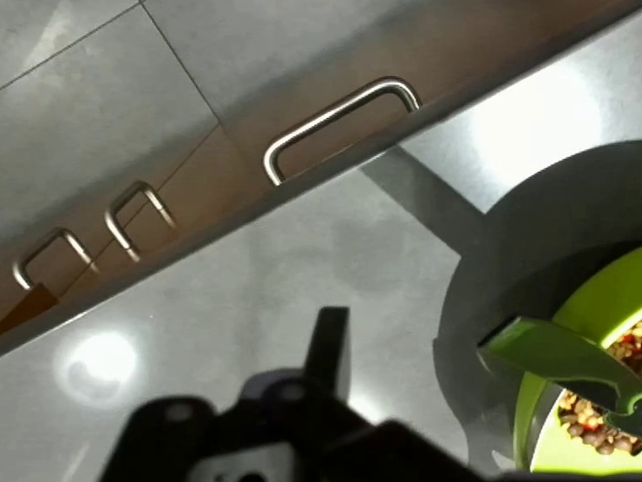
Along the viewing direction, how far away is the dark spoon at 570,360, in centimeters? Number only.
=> 21
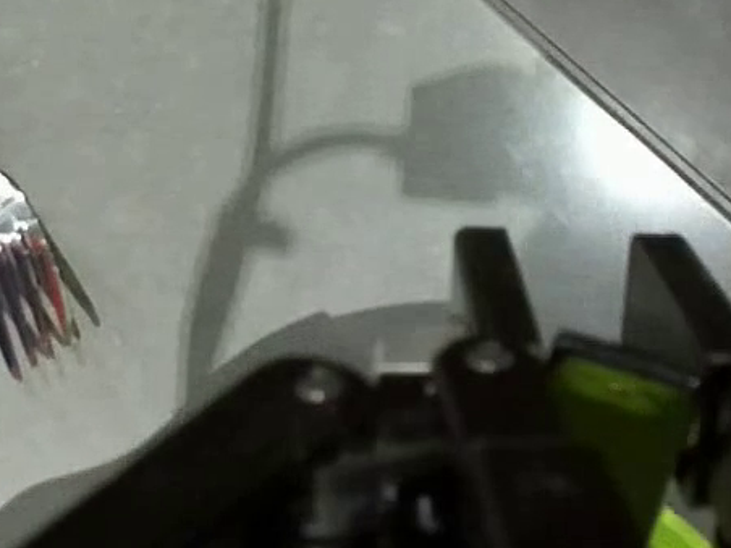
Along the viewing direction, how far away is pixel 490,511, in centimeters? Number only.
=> 10
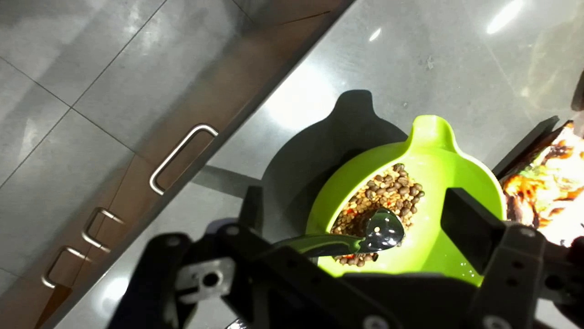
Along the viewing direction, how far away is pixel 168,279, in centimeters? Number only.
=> 9
